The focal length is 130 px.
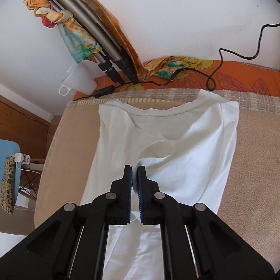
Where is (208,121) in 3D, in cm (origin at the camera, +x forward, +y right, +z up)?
(15.3, 8.8, 2.4)

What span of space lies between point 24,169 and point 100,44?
807 millimetres

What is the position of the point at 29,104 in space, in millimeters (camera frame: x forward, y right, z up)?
(1136, -1316, 425)

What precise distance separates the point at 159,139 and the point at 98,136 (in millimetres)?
135

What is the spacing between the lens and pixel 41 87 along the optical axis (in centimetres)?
59.3

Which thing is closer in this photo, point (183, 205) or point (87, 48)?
point (183, 205)

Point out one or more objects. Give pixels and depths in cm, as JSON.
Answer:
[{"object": "sleeve", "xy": [159, 148], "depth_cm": 16.9}]

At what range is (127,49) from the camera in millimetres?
199

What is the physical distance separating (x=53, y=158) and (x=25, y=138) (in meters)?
1.28

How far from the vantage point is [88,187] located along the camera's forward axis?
0.22m

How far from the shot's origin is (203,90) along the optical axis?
0.550ft

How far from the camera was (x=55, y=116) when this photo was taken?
1.38 metres

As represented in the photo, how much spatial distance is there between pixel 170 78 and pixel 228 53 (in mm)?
132

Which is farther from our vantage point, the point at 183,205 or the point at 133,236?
the point at 133,236

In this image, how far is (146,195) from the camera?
80mm

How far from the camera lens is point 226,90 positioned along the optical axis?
0.17m

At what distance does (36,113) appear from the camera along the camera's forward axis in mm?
1249

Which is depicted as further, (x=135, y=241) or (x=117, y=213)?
(x=135, y=241)
